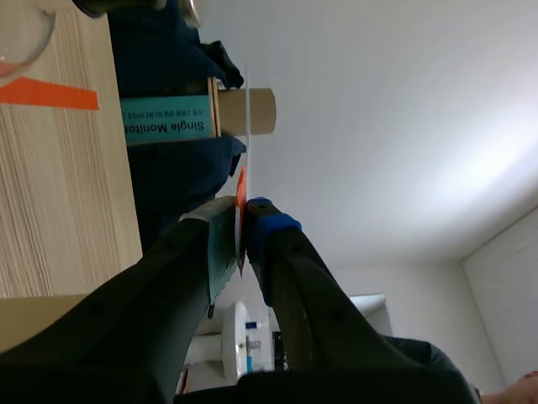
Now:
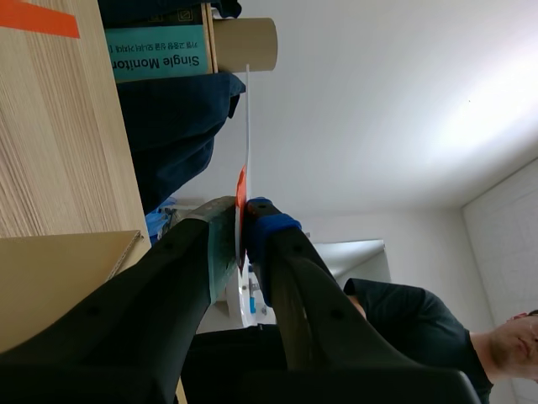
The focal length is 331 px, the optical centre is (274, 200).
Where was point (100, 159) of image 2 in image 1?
[108, 218]
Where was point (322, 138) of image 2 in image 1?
[319, 193]
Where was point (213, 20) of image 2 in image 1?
[218, 91]
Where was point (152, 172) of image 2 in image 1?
[154, 229]
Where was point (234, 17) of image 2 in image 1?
[237, 87]
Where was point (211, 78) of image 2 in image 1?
[214, 141]
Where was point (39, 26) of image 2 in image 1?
[66, 103]
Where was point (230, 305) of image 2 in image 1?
[226, 365]
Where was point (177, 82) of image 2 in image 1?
[183, 145]
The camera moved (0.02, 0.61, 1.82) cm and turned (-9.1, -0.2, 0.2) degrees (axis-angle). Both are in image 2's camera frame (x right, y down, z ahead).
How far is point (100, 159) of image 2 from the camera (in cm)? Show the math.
Match in image 1: (108, 218)
Lens distortion: small
Corrected for the turn = (108, 218) rotated by (9.1, 0.2, -0.2) degrees = (109, 166)
Shift in x = 109 - 100 = 9 px, too small to triangulate
Depth: about 33.9 cm
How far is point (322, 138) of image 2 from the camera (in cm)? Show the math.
Match in image 1: (319, 193)
Lens distortion: small
Corrected for the turn = (319, 193) rotated by (9.1, 0.2, -0.2) degrees = (321, 140)
Shift in y = 140 - 138 = 2 px, too small to triangulate
Depth: about 151.0 cm
